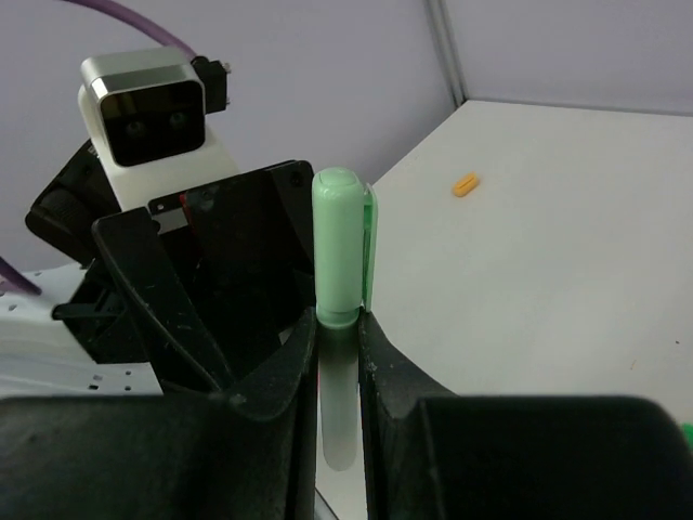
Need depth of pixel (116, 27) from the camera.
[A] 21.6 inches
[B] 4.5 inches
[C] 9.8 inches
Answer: A
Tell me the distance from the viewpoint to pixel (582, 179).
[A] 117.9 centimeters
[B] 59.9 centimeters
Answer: B
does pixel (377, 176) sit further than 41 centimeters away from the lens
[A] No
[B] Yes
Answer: B
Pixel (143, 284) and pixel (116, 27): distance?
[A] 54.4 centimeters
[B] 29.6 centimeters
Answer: A
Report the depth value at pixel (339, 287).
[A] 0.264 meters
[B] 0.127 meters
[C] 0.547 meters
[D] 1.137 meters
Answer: B
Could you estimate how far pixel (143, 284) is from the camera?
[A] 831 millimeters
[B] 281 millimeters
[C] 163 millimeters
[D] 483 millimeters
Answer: C
